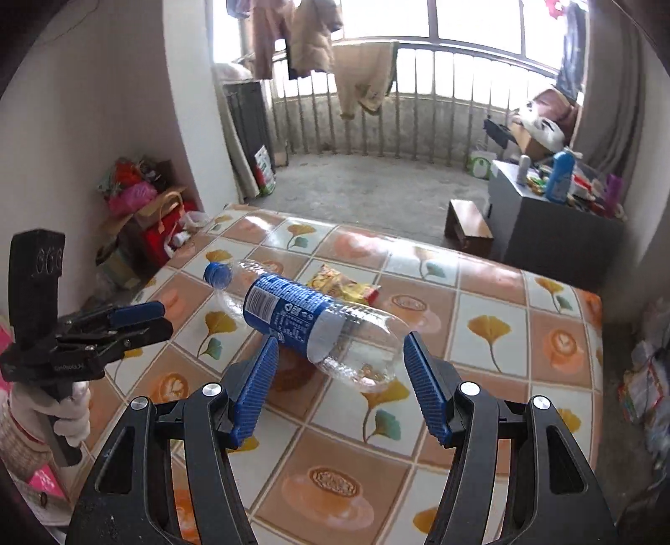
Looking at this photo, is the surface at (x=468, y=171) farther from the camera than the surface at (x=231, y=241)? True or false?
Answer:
true
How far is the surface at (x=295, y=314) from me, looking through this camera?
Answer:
In this image, the depth of the surface at (x=295, y=314) is roughly 0.20 m.
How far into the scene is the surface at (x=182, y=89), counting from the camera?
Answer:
The depth of the surface at (x=182, y=89) is 0.81 m.
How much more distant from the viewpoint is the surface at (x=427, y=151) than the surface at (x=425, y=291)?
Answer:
With the surface at (x=425, y=291) set to zero depth, the surface at (x=427, y=151) sits at 1.63 m.
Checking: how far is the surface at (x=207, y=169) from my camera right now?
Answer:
The surface at (x=207, y=169) appears at a camera distance of 1.18 m.
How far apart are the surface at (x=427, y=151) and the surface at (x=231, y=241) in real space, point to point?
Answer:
Measured point to point, the surface at (x=427, y=151) and the surface at (x=231, y=241) are 2.02 m apart.
